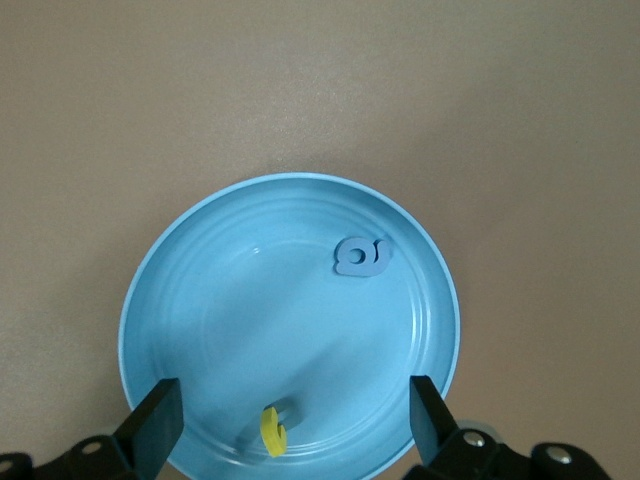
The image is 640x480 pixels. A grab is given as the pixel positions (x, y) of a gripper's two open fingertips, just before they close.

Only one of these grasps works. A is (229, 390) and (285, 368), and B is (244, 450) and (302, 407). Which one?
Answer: B

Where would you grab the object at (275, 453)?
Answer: [[248, 439], [295, 415]]

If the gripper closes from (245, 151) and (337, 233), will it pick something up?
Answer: No

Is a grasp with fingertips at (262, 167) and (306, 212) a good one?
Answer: No

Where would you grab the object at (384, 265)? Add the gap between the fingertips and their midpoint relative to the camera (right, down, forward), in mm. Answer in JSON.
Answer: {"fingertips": [[307, 157], [312, 238]], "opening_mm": 48, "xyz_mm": [-7, -26, 232]}

